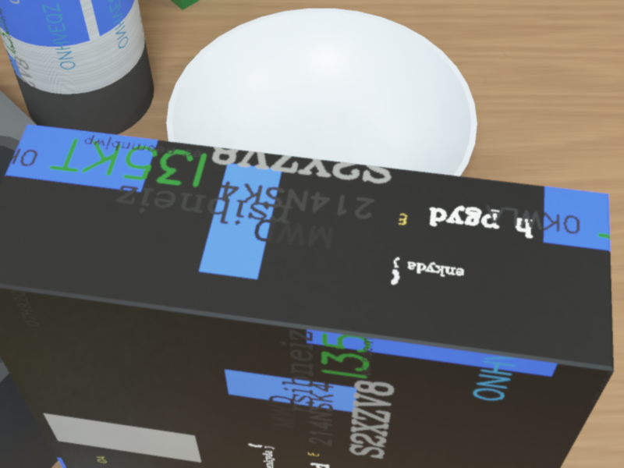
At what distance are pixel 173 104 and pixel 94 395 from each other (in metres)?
0.25

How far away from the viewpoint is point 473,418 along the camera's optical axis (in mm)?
271

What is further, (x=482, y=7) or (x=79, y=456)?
(x=482, y=7)

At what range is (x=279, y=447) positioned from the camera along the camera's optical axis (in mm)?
310

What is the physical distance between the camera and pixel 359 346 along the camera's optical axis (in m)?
0.25

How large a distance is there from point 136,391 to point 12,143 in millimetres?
191

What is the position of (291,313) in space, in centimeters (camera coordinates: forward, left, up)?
(24.6, 0.5, -2.1)

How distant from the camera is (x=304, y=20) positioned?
56.3 cm

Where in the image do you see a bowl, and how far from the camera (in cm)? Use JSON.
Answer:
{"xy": [327, 93], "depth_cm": 56.9}

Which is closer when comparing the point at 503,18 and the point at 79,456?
the point at 79,456

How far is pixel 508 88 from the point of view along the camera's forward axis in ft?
1.90

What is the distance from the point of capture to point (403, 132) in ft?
1.80

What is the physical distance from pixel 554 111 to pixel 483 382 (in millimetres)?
348

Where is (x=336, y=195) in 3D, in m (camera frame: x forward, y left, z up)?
(0.268, -0.007, 0.011)

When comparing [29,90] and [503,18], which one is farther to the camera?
[503,18]

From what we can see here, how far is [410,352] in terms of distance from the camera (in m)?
0.25

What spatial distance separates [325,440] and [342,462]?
0.65 inches

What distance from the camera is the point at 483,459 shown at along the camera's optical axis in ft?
0.96
